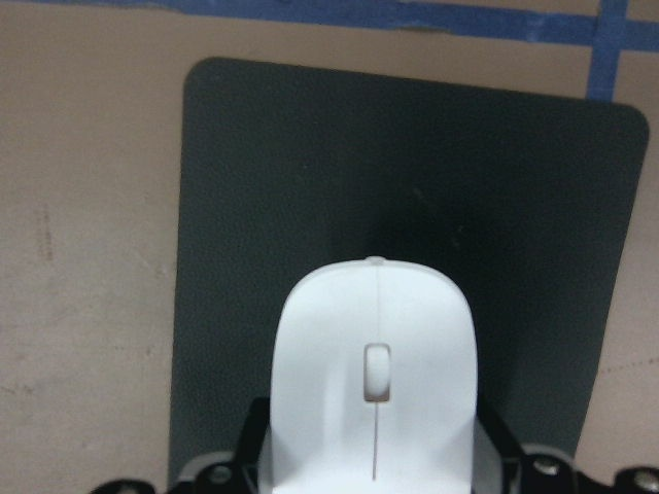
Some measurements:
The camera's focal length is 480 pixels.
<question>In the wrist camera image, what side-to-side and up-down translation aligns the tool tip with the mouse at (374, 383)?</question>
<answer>Right 0.0 in, up 0.9 in.</answer>
